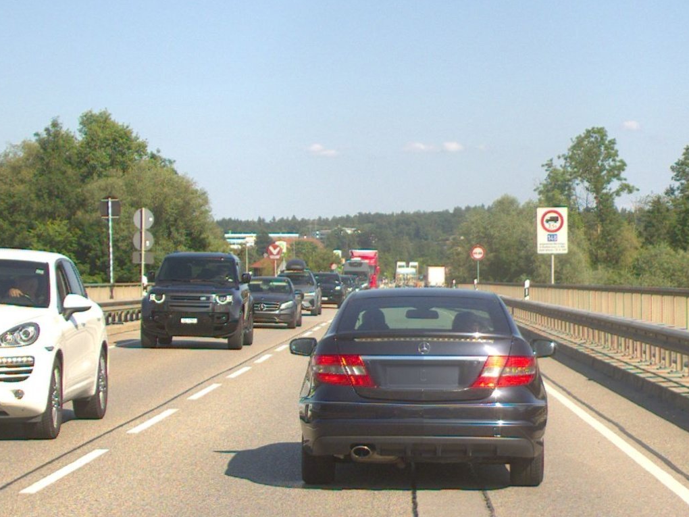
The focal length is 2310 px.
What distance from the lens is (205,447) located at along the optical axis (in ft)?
62.8

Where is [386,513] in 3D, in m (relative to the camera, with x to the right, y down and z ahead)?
(0.26, 1.53, 13.97)

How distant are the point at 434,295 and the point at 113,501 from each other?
2.40 meters

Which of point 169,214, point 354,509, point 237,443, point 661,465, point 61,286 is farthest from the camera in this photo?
point 169,214

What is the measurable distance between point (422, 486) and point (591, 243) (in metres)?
61.5

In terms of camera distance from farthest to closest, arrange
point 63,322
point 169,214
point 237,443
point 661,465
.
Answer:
point 169,214
point 63,322
point 237,443
point 661,465

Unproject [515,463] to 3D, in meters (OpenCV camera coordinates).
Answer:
(1.13, 1.35, 15.30)

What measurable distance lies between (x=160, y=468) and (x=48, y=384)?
3.53m

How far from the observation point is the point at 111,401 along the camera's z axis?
23577 millimetres

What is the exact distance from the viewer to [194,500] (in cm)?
1471

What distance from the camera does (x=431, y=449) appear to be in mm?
14784

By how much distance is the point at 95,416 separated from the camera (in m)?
22.5

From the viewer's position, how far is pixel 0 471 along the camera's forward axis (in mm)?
16587

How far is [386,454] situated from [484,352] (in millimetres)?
913

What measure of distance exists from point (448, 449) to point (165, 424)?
7.20 meters

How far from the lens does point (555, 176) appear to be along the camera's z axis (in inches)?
3022

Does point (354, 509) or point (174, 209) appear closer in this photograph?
point (354, 509)

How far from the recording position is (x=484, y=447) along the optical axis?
48.7 ft

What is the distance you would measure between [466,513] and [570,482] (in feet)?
7.53

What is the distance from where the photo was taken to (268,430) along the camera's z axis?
2094 centimetres

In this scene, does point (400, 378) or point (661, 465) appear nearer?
point (400, 378)

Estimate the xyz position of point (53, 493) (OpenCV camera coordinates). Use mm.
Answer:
(-1890, 1517, 15091)
